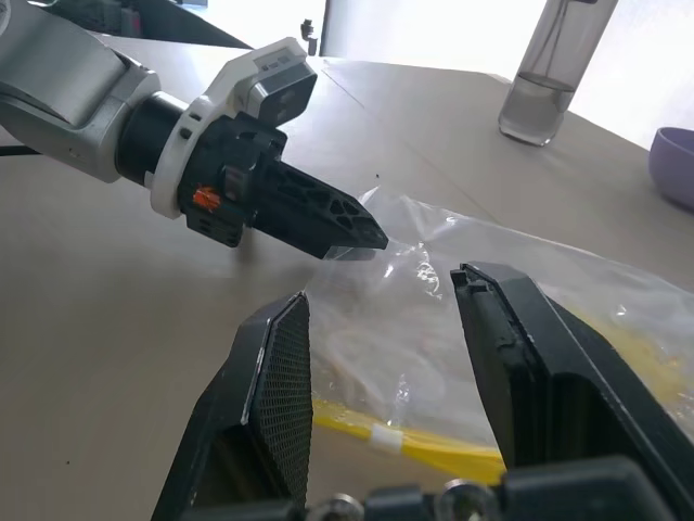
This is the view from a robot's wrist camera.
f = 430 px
> I wonder if the point at (300, 333) is further away from the camera than the point at (123, 167). Write 1 for yes and 0 for no.
0
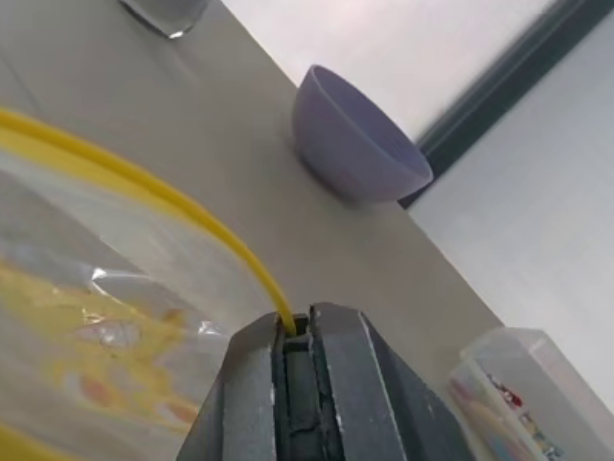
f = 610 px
> I wonder if the point at (264, 331) is further away from the camera than the point at (499, 68). Write 1 for yes and 0 for no.
0
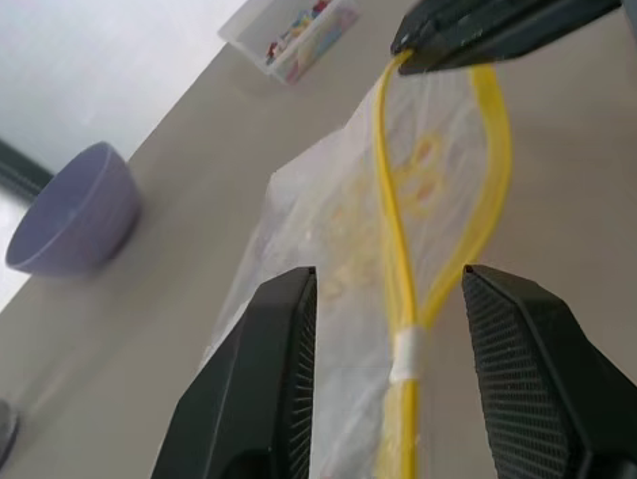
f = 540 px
> I wonder if the point at (443, 34) is further away from the camera than the point at (27, 41). Write 1 for yes and 0 for no.
0
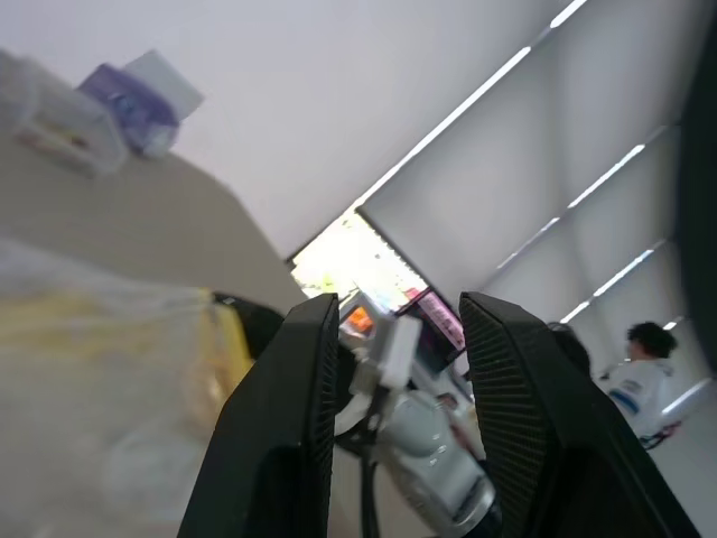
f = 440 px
> I wonder if the point at (421, 490) is further away from the camera than the point at (123, 74). Write 1 for yes and 0 for no.
0
